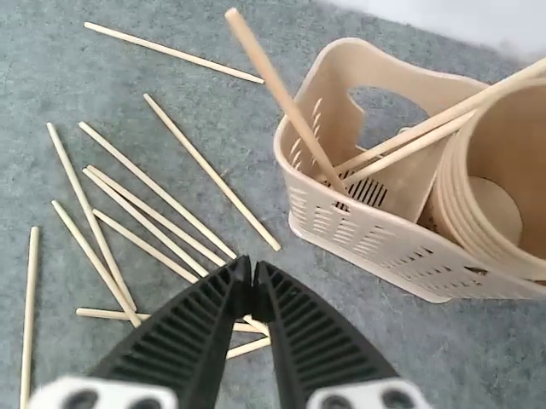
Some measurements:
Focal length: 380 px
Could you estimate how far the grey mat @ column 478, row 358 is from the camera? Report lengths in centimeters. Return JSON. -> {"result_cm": 28.7}
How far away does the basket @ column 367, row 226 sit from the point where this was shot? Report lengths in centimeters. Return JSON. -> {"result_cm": 18.8}
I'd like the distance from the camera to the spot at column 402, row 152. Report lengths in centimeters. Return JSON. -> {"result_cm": 20.0}
